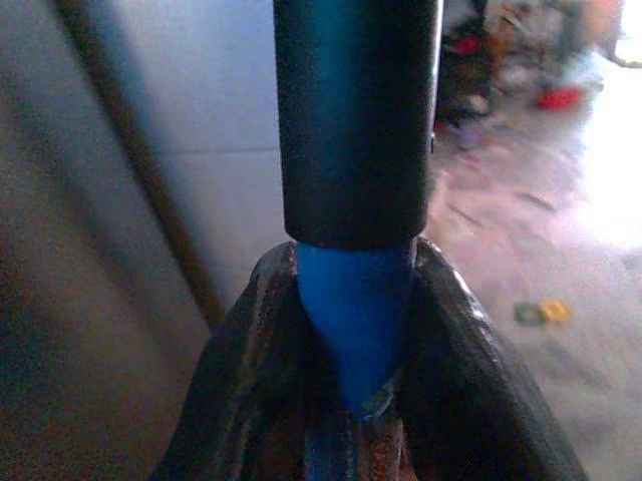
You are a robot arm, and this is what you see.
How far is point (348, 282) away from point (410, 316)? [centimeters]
1.5 centimeters
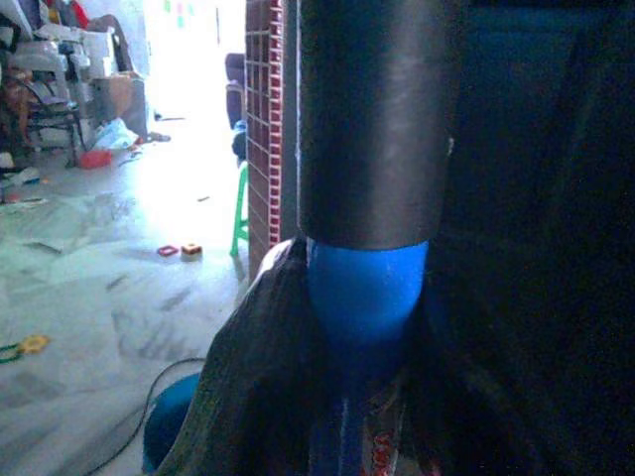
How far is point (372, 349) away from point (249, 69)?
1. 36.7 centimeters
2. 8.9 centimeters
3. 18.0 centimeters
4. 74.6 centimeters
4
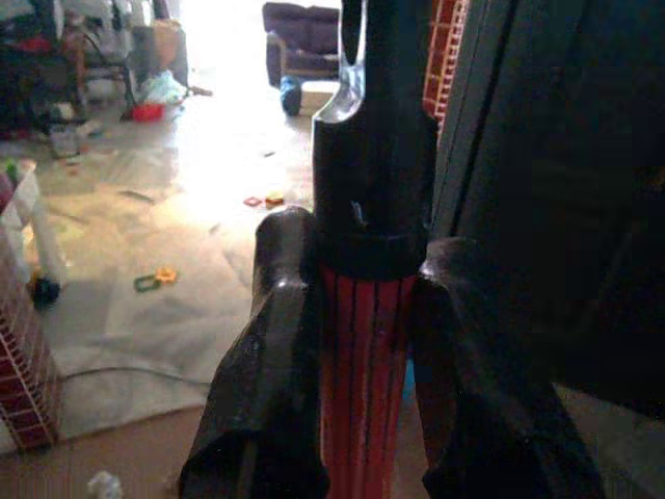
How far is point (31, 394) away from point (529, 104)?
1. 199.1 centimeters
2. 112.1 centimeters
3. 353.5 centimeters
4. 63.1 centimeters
2
